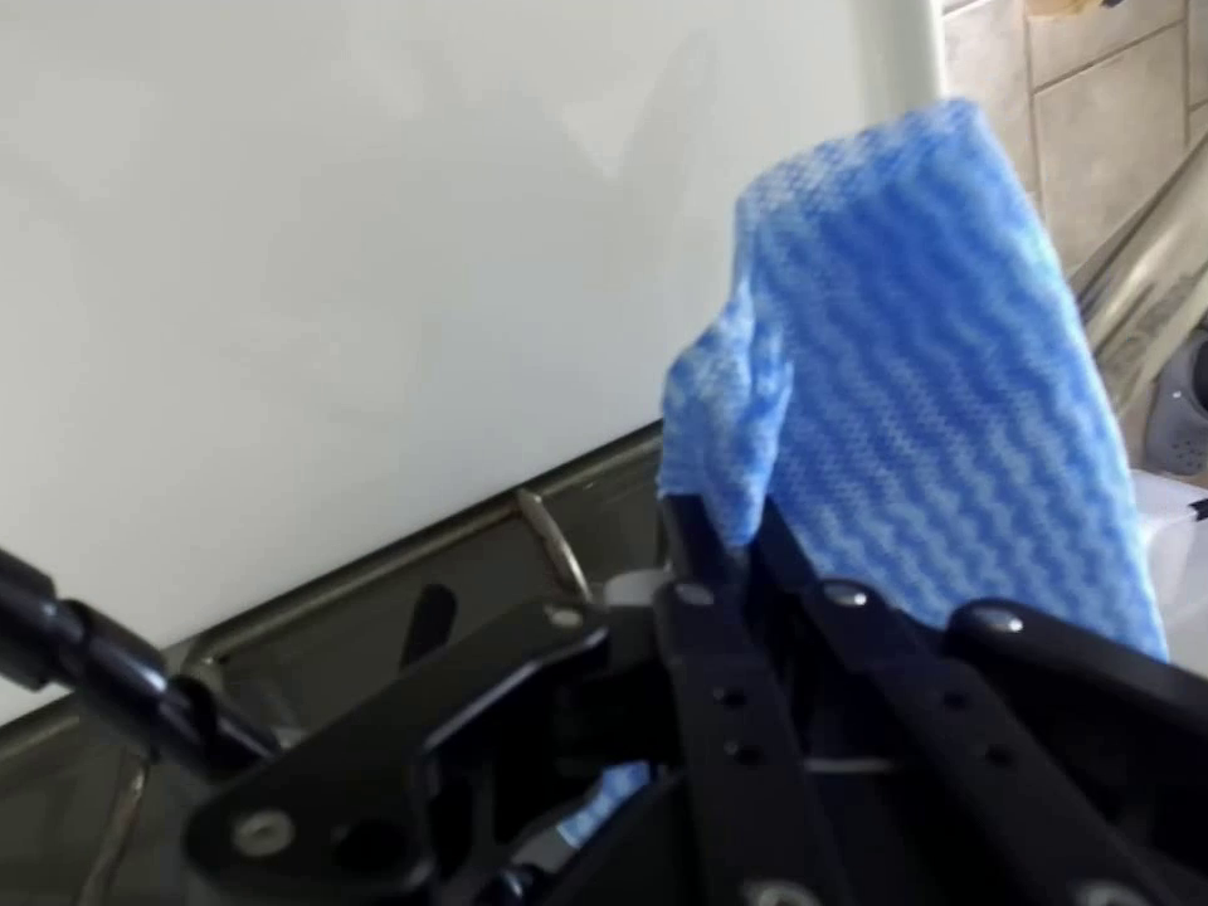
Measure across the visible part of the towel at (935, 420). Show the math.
True span ≈ 6.6 cm
Edge pixels: (704, 500), (1095, 365)
Span in pixels = sqrt((1095 - 704)^2 + (500 - 365)^2) = 414 px
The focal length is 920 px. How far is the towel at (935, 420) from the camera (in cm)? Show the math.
Distance from the camera = focal length * true span / span in pixels = 920 * 6.6 / 414 = 14.7 cm
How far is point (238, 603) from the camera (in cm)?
25.6
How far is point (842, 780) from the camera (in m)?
0.094
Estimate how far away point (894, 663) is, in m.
0.104
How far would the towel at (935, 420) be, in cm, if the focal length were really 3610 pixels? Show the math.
Distance from the camera = focal length * true span / span in pixels = 3610 * 6.6 / 414 = 57.6 cm
